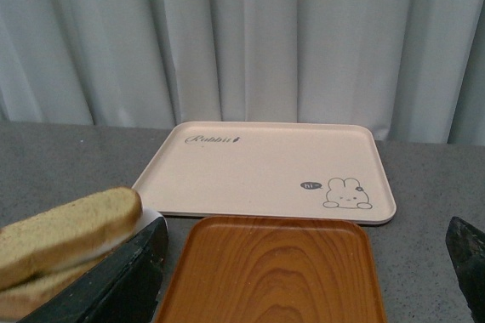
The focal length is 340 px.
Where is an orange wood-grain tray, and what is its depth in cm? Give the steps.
Location: (271, 283)
Edge pixels: (170, 283), (377, 283)
Apparent size = 377 - 170 = 207 px
Real size ≈ 22.2 cm
Depth = focal length · real size / apparent size = 340 · 22.2 / 207 = 36.5 cm
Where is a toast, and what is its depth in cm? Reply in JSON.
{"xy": [69, 235], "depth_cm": 30.7}
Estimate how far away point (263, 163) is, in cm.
57.1
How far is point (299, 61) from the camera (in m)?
0.603
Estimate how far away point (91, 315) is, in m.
0.064
